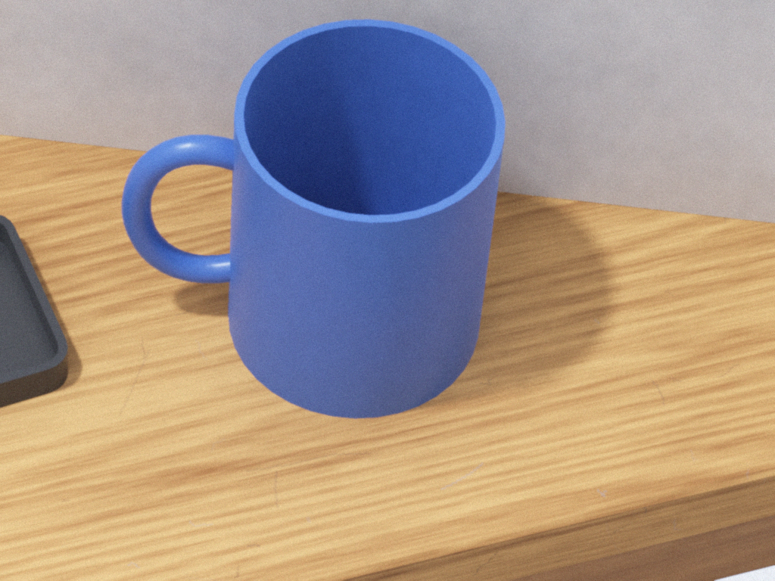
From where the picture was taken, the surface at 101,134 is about 1154 millimeters away.
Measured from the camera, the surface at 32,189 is 1145 millimeters away.
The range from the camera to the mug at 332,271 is 1030 millimeters.
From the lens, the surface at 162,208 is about 1143 millimeters away.
